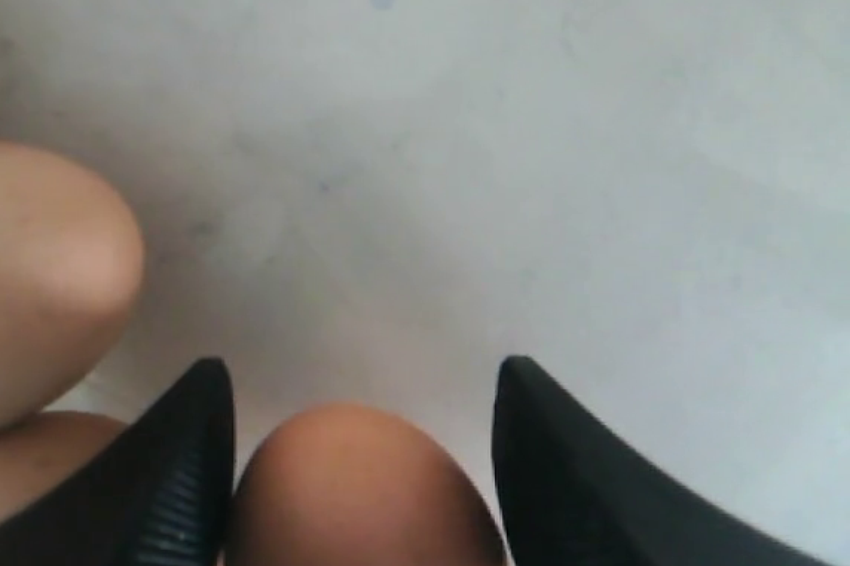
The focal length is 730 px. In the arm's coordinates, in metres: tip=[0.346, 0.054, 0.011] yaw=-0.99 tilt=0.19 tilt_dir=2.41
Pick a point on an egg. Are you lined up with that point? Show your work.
Egg: at (355, 513)
Going straight down, the gripper lands at: (368, 410)
Gap right in the image ≈ 0.003 m
Gap up in the image ≈ 0.004 m
Image right, in the arm's axes = (cos(yaw), sin(yaw)) = (cos(-0.99), sin(-0.99)) = (0.549, -0.836)
Image up, in the arm's axes = (-sin(yaw), cos(yaw)) = (0.836, 0.549)
Move = gap right * image right + gap up * image up = 0.003 * (0.549, -0.836) + 0.004 * (0.836, 0.549) = (0.005, 0.000) m
Target = tip + move = (0.346, 0.054) + (0.005, 0.000) = (0.351, 0.054) m
Length of the move = sqrt(0.005^2 + 0.000^2) = 0.005 m
Lined up (within 0.02 m)? 0.005 < 0.02, so yes
